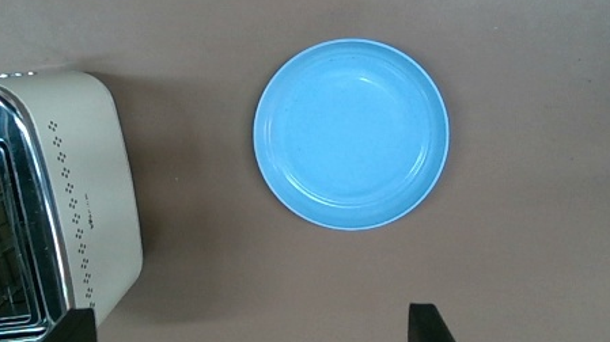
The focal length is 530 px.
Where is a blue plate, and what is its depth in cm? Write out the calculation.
Location: (349, 116)
Opposite edges: (254, 134), (447, 134)
Span in pixels = 447 - 254 = 193 px
Physical span ≈ 19.7 cm
Distance from the camera = focal length * physical span / span in pixels = 530 * 19.7 / 193 = 54.1 cm
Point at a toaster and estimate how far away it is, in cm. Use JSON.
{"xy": [21, 149], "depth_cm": 39.6}
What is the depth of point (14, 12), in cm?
56.7
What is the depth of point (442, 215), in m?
0.568
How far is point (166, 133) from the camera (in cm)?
57.4
